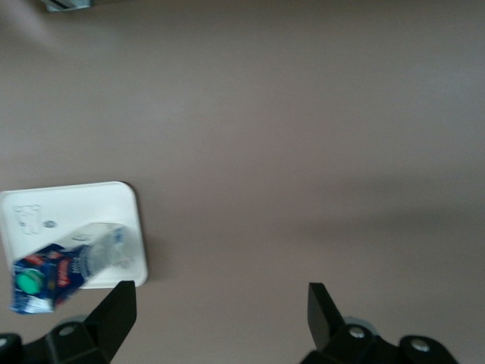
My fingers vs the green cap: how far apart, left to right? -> Taken left-right from the claw, the green cap is located 0.284 metres to the left.
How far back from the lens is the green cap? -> The estimated depth of the green cap from the camera is 0.401 metres.
